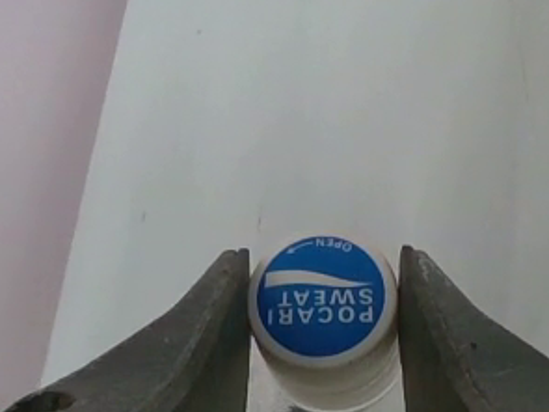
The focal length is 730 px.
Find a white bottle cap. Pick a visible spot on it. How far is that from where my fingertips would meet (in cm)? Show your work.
Where the fingertips would meet: pixel (326, 271), depth ≈ 14.9 cm
White bottle cap: pixel (326, 291), depth ≈ 13.2 cm
Forward = object depth − fingertip depth = 13.2 − 14.9 = -1.7 cm
Right of the fingertips ≈ 0.0 cm
Down from the fingertips ≈ 0.2 cm
Total distance = √(forward² + right² + down²) = √((-1.7)² + 0.0² + 0.2²) = 1.7 cm
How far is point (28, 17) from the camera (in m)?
0.719
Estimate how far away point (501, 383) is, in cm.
8.3
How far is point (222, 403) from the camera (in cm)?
11.6
